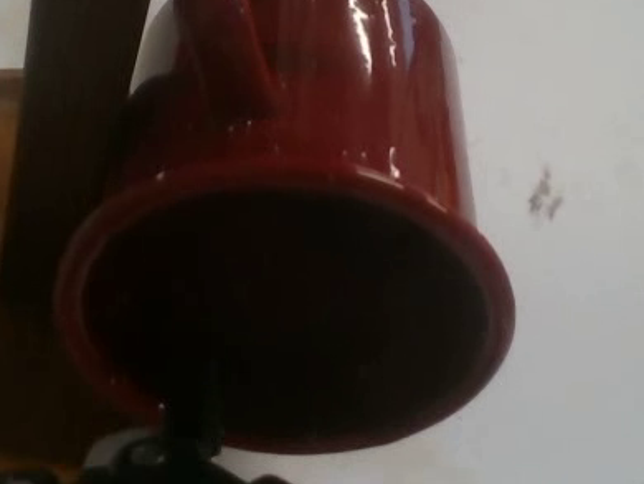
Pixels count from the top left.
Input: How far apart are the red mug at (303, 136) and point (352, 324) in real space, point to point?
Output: About 7.8 centimetres, straight-line.
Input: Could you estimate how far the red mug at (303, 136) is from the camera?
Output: 19.5 centimetres or so.
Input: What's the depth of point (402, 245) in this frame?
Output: I'd estimate 25.1 centimetres.
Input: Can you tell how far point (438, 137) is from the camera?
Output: 21.7 centimetres or so.
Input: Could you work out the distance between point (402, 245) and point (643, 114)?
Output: Around 23.2 centimetres, point to point.
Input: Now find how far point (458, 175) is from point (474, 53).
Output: Estimated: 23.1 centimetres.
